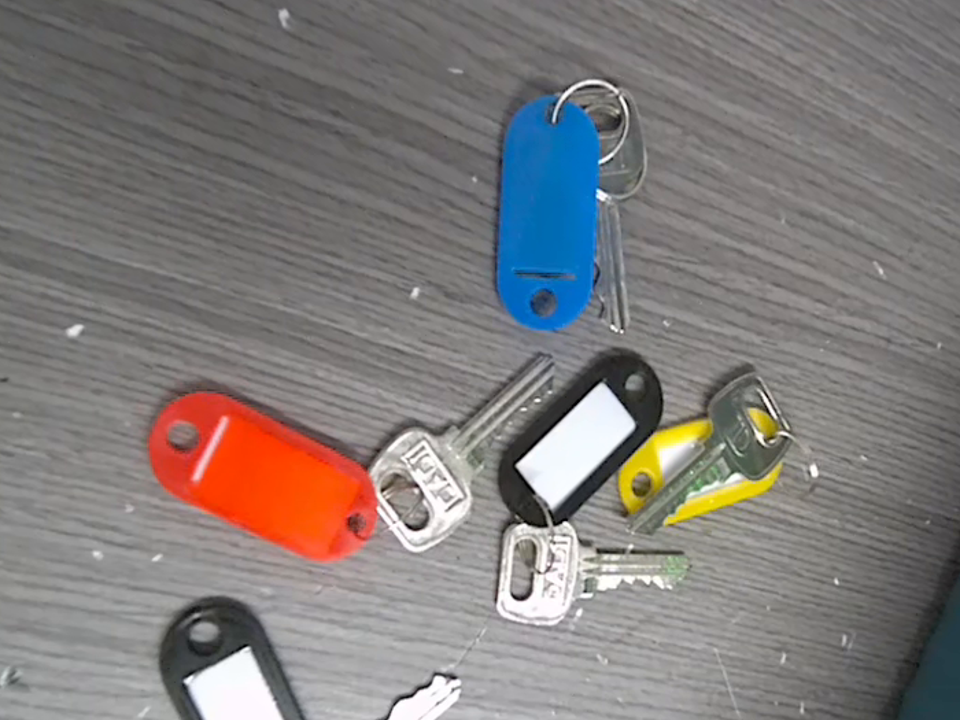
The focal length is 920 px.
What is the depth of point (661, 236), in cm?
22.9
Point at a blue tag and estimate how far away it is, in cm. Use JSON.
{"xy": [550, 157], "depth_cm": 20.8}
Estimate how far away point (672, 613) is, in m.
0.242
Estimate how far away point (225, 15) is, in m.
0.185
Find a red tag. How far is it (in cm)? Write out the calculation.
Pixel: (239, 465)
Endpoints: (156, 423), (375, 530)
Size in the image = √((375 - 156)² + (530 - 423)²) = 244 px
Physical size ≈ 5.0 cm
Depth = focal length · physical size / size in the image = 920 · 5.0 / 244 = 18.9 cm
